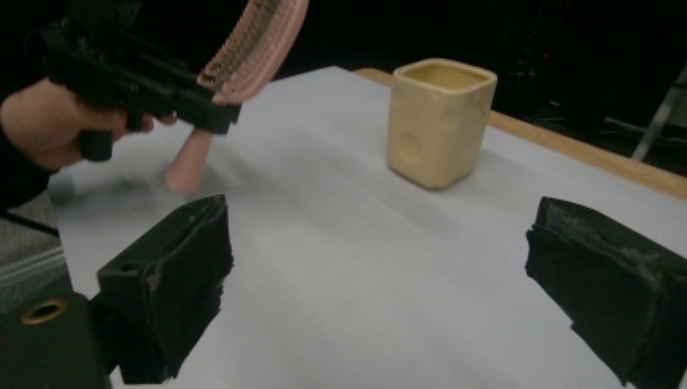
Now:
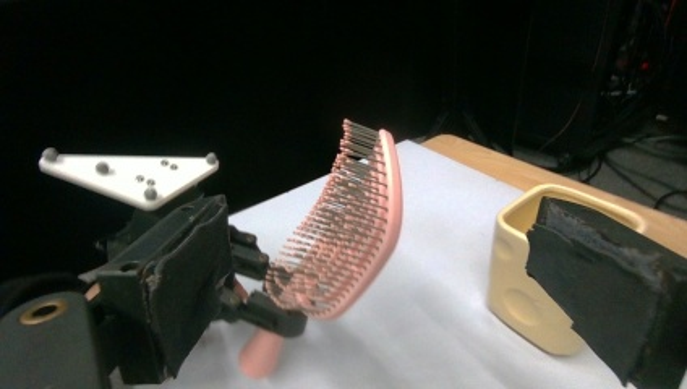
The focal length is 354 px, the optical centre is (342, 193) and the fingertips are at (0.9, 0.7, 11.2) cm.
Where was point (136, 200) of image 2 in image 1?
out of view
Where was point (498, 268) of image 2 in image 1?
[394, 119]
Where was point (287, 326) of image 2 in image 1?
[215, 119]
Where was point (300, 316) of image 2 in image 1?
[227, 110]
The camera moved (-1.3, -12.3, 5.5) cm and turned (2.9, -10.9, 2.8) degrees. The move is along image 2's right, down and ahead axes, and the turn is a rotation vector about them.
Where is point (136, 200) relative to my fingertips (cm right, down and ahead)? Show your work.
Same point in image 1: out of view, so can't triangulate
Depth by eye ≈ 19.6 cm
Right of the camera = (x - centre x) * depth / focal length = (136 - 342) * 19.6 / 354 = -11.4 cm
Down from the camera = (y - centre y) * depth / focal length = (200 - 193) * 19.6 / 354 = 0.4 cm
Offset = (right, down, depth) - fingertips = (-11.4, 0.4, 19.6) - (0.9, 0.7, 11.2) = (-12.3, -0.3, 8.4) cm
Between the fingers? no
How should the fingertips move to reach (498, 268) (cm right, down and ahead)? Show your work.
Same point in image 1: (394, 119)
Lens distortion: small
Without the rotation = (394, 119) rotated by (-2.9, 10.9, -2.8) degrees = (461, 130)
Shift in y = 130 - 268 = -138 px
Pixels from centre = 130 - 193 = -63 px
Depth = (focal length * move down - pixels from centre * move ahead) / shift = (354 * (-12.3) - (-63) * 5.5) / (-138) = (-4354.2 - (-346.5)) / (-138) = -4007.7 / (-138) = 29.0 cm
Right of the camera = (x - centre x) * depth / focal length = (498 - 342) * 29.0 / 354 = 12.8 cm
Down from the camera = (y - centre y) * depth / focal length = (268 - 193) * 29.0 / 354 = 6.1 cm
Offset = (right, down, depth) - fingertips = (12.8, 6.1, 29.0) - (0.9, 0.7, 11.2) = (11.9, 5.4, 17.8) cm
Between the fingers? no
